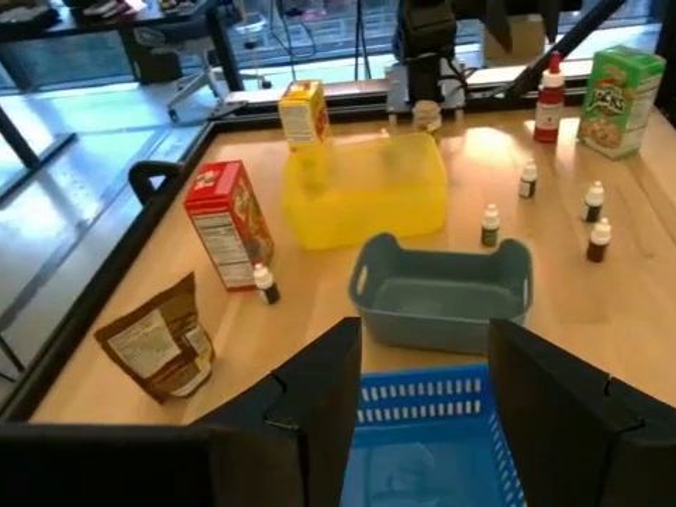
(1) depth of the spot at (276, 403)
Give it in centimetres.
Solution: 6.5cm
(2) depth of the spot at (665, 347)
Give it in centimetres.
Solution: 36.1cm
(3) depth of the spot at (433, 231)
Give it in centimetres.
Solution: 52.6cm
